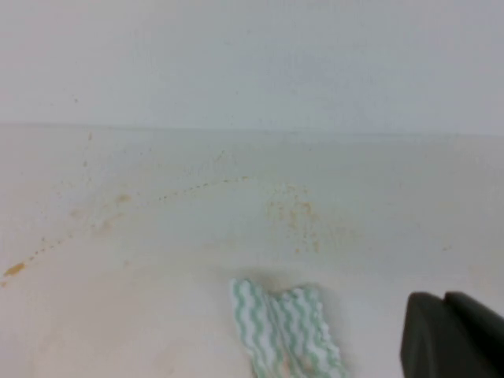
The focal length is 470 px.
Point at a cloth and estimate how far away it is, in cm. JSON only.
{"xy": [287, 331], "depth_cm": 42.4}
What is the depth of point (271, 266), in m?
0.489
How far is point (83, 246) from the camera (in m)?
0.531
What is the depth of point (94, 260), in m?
0.517
